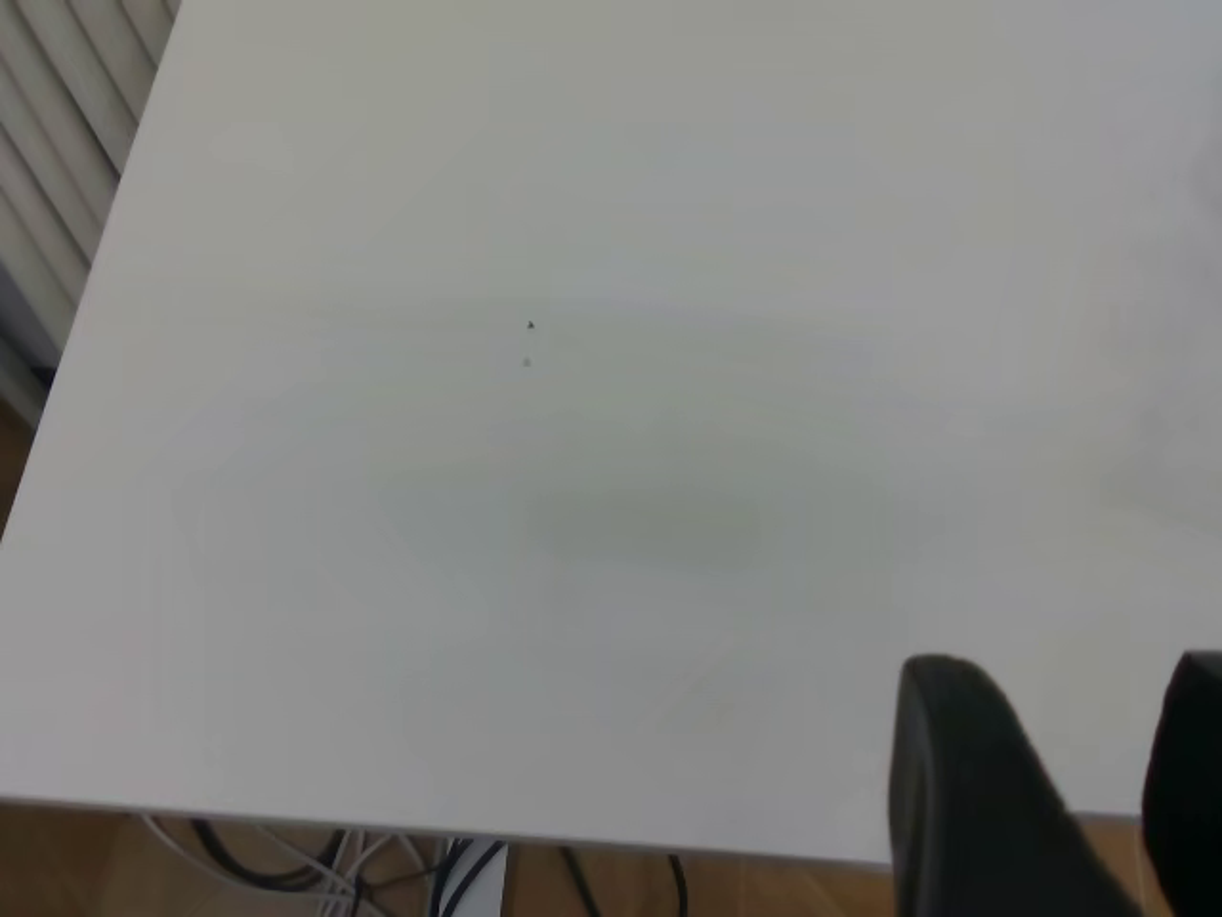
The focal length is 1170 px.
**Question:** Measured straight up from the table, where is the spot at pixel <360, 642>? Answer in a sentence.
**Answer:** Measured up from the table, the spot at pixel <360, 642> is at 0.0 cm.

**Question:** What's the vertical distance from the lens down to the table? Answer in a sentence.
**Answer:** The camera is 45.1 cm above the table.

